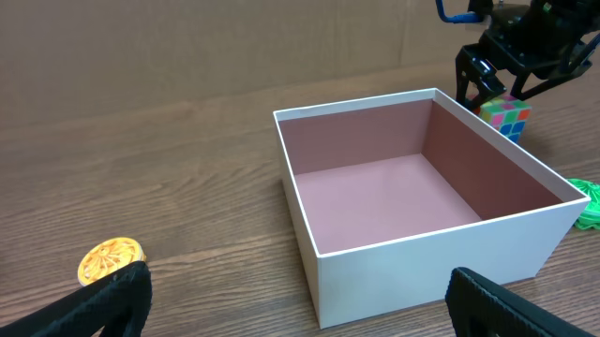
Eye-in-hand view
From the camera's perspective, should a hand pushing the many-coloured puzzle cube near (504, 112) sideways away from the gripper start on its right or left side?
left
With x increasing rightward, is the step dx from the image centre to the box near (422, 197) positive?
yes
